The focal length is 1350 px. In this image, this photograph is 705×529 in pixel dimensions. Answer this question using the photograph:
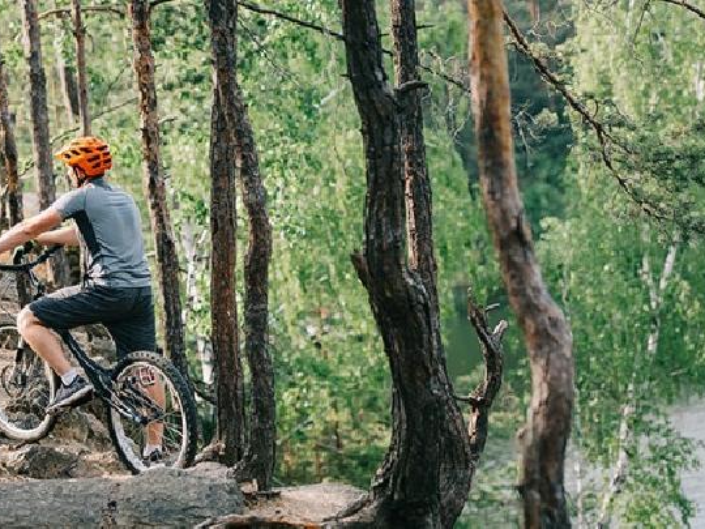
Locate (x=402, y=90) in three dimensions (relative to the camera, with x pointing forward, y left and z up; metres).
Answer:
(6.60, -0.25, 0.85)

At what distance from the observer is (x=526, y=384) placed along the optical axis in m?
25.4

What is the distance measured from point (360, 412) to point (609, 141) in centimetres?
1279

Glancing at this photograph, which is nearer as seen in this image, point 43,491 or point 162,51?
point 43,491

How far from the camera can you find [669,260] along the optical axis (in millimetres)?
23715

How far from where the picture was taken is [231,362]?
9174 mm

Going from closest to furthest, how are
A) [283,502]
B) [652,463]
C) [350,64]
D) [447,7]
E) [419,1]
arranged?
1. [350,64]
2. [283,502]
3. [652,463]
4. [447,7]
5. [419,1]

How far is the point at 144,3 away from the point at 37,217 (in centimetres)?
371

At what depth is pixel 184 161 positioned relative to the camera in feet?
64.4

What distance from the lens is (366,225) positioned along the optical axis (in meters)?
6.47

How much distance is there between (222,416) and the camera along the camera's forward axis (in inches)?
359

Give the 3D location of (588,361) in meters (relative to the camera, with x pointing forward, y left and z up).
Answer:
(24.28, -4.23, -1.73)

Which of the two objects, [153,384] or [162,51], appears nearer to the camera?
[153,384]

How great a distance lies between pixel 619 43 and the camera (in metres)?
24.0

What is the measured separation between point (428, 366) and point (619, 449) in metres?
16.5

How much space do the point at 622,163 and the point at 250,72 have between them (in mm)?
6411

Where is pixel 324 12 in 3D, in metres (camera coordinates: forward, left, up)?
(17.53, 0.37, 3.28)

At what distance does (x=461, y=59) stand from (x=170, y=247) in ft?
12.4

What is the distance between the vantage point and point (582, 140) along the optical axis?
12297 mm

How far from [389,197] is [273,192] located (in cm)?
1238

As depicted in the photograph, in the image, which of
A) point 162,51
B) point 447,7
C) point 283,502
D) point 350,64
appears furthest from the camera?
point 447,7

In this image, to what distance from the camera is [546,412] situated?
19.0 ft

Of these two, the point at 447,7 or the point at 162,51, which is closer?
the point at 162,51
